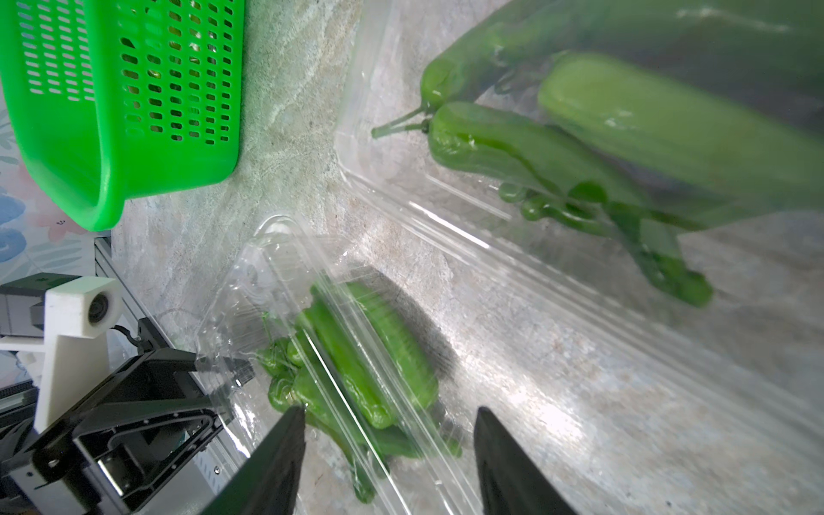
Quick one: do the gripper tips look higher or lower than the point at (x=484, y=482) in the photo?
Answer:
Higher.
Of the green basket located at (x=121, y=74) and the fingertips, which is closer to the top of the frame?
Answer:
The green basket located at (x=121, y=74).
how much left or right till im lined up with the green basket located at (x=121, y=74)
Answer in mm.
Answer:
148mm to the left.
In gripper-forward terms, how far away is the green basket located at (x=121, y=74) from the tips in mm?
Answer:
115mm.
